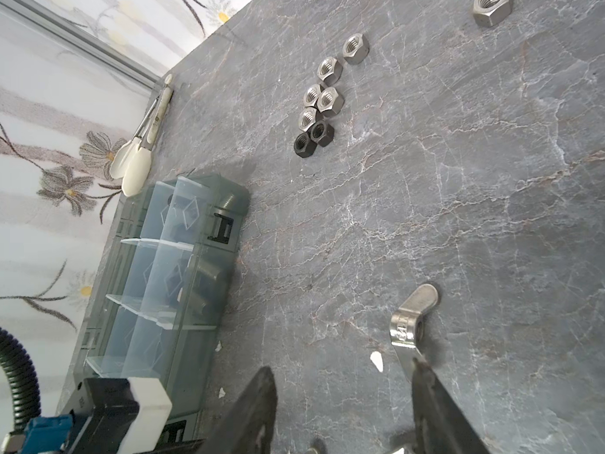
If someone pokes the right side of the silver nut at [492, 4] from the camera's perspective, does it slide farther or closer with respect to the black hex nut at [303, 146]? closer
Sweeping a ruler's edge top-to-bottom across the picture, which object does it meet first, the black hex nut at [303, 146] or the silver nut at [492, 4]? the silver nut
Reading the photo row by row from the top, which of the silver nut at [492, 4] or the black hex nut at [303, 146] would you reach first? the silver nut
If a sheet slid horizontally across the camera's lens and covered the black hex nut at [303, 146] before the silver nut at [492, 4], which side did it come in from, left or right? left
